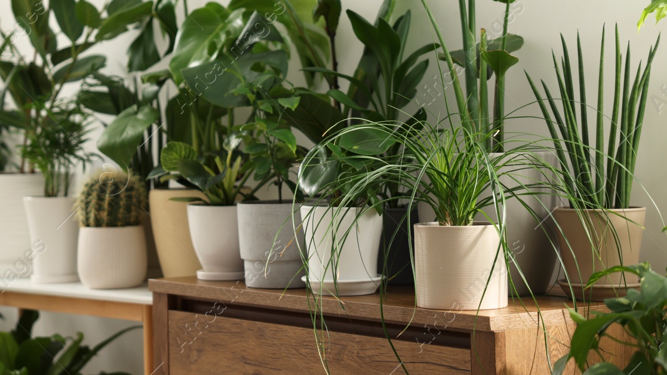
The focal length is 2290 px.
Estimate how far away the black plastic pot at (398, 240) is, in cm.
413.1
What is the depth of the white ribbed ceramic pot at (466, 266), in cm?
387.2
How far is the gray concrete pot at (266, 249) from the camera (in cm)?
412.9
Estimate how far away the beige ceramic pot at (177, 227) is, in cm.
441.0
